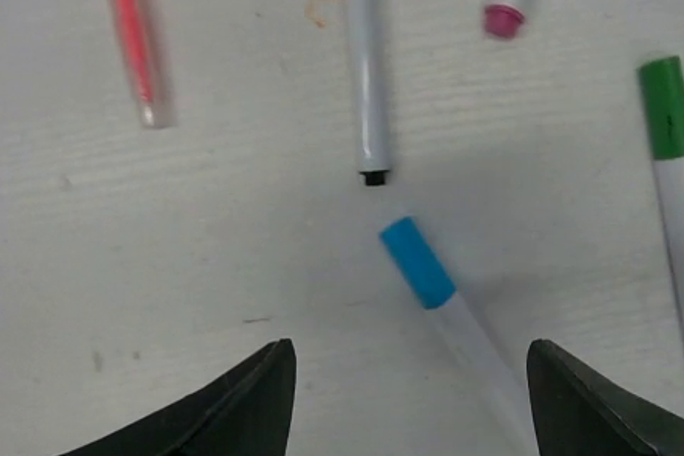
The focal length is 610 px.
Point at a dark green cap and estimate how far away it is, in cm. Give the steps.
Pixel: (661, 78)
Endpoints: (658, 60), (675, 156)
Apparent size = sqrt((675 - 658)^2 + (156 - 60)^2) = 97 px
Physical size: about 3.0 cm
Distance = focal length * physical size / apparent size = 610 * 3.0 / 97 = 18.9 cm
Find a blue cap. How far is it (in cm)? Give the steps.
Pixel: (419, 263)
Endpoints: (393, 225), (443, 303)
Apparent size = sqrt((443 - 393)^2 + (303 - 225)^2) = 93 px
Physical size: about 3.0 cm
Distance = focal length * physical size / apparent size = 610 * 3.0 / 93 = 19.7 cm
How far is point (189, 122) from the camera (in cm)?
20.3
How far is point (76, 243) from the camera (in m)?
0.213
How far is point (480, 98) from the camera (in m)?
0.196
